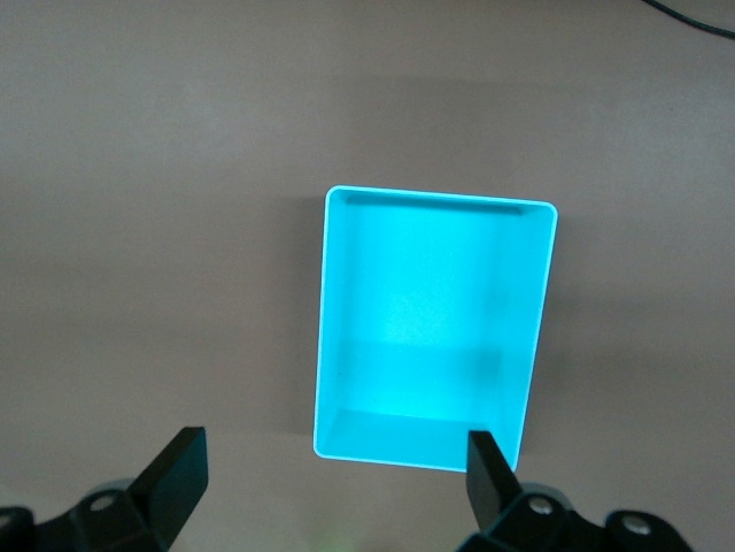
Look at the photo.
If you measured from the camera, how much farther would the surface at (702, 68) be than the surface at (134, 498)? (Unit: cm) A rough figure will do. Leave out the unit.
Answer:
36
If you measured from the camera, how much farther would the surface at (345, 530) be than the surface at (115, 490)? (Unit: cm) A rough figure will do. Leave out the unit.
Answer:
51
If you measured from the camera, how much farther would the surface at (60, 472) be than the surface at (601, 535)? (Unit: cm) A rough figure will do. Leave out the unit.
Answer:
54
